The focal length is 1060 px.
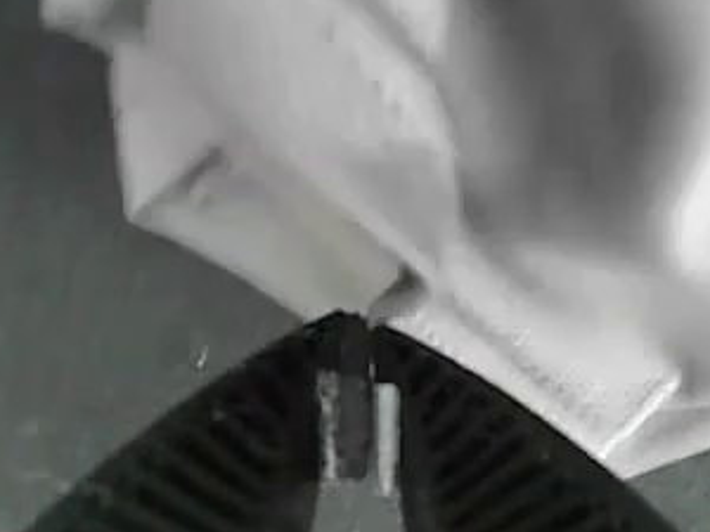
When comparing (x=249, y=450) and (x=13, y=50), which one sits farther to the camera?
(x=13, y=50)

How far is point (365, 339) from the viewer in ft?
0.44

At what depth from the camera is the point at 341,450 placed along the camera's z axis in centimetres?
12.5

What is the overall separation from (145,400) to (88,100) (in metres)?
0.06

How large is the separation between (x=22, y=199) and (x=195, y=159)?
3.4cm

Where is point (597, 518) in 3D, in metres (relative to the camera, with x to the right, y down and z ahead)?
(0.022, 0.023, 0.098)

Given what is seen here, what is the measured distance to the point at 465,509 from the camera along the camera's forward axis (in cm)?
10.3

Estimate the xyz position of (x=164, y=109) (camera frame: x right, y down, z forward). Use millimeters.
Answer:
(-25, -21, 144)

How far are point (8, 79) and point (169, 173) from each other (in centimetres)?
2.5

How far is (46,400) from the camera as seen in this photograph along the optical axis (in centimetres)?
20.1

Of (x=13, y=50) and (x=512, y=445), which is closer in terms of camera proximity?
(x=512, y=445)

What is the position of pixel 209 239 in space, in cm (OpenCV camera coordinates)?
(-2.1, -0.4, 16.0)

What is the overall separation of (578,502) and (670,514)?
0.303 ft

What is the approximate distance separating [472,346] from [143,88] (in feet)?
0.19

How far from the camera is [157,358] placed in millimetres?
186

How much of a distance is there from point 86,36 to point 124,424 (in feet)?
0.27

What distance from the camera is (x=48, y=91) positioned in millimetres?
152

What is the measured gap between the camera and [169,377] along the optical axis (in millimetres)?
189

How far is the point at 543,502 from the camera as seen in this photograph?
101 millimetres

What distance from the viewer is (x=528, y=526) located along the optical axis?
9.9 centimetres
